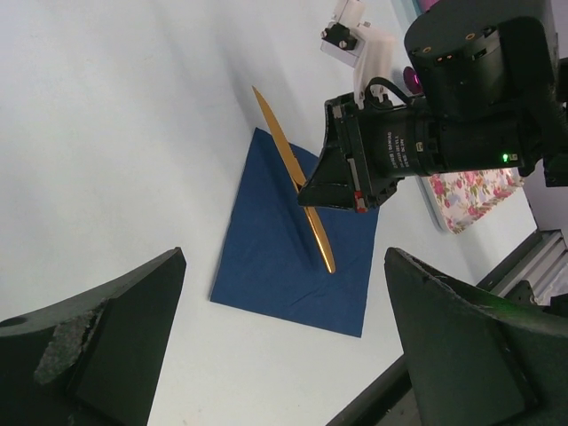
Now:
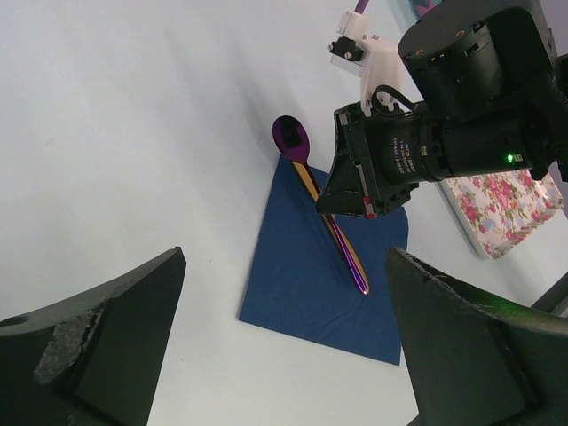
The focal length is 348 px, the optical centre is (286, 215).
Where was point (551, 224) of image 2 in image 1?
[510, 200]
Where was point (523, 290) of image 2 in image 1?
[477, 262]
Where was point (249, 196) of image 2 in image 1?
[222, 173]
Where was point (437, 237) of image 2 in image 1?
[406, 214]
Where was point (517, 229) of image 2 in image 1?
[479, 205]
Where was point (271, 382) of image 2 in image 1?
[241, 358]
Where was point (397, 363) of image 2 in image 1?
[359, 336]
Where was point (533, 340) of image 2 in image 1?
on the gripper
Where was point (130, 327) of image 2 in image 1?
on the gripper
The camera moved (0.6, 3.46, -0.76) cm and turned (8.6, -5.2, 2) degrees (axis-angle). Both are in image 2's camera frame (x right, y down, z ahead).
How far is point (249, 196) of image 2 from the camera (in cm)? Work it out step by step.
Same point in image 1: (222, 173)
Lens distortion: small
Without the rotation = (222, 173) rotated by (-8.6, 5.2, -2) degrees = (254, 227)
Parallax in y = 227 - 196 = 31 px
Pixels from centre = 227 - 215 = 12 px
Depth = (focal length · move down - pixels from centre · move ahead) / parallax = (348 · 3.46 - 12 · (-0.76)) / 31 = (1204.08 - (-9.12)) / 31 = 1213.2 / 31 = 39.1 cm
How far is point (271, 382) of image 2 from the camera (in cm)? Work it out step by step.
Same point in image 1: (241, 358)
Lens distortion: small
Without the rotation = (241, 358) rotated by (-8.6, 5.2, -2) degrees = (277, 423)
Parallax in y = 423 - 382 = 41 px
Pixels from centre = 423 - 215 = 208 px
Depth = (focal length · move down - pixels from centre · move ahead) / parallax = (348 · 3.46 - 208 · (-0.76)) / 41 = (1204.08 - (-158.08)) / 41 = 1362.16 / 41 = 33.2 cm
